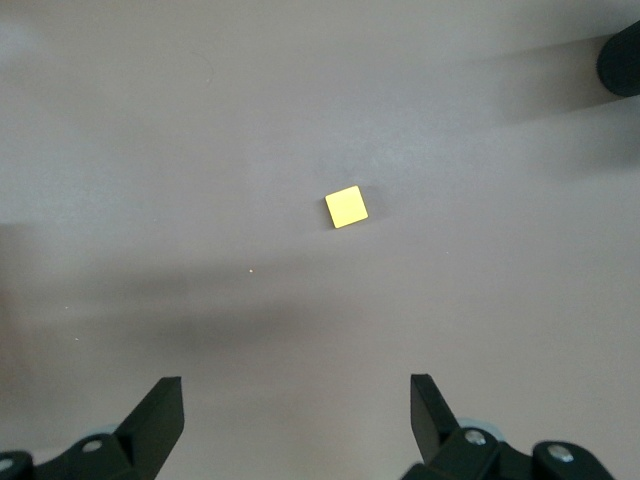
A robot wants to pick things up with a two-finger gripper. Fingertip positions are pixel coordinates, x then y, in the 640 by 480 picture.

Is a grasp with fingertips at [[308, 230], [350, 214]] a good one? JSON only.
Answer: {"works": false, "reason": "finger_hits_object"}

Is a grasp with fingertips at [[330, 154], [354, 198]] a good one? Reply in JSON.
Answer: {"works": false, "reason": "finger_hits_object"}

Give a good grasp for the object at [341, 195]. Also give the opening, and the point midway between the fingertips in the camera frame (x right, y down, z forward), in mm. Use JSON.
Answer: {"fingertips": [[324, 214], [367, 199]], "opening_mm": 69, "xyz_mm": [35, -52, 583]}

